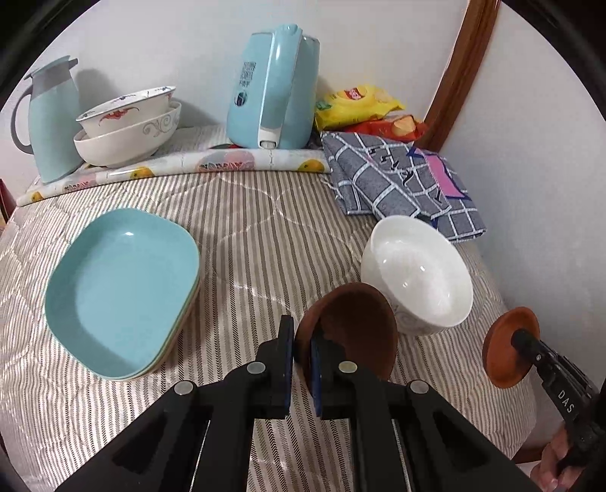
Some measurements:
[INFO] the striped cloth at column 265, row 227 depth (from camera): 25.2 cm
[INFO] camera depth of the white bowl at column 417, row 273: 22.7 cm
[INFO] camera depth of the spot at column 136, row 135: 21.6 cm
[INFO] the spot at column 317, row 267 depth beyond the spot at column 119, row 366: 10.9 cm
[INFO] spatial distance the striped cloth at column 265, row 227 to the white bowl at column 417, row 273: 17.3 cm
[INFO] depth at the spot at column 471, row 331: 22.6 cm
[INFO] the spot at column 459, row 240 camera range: 32.3 cm
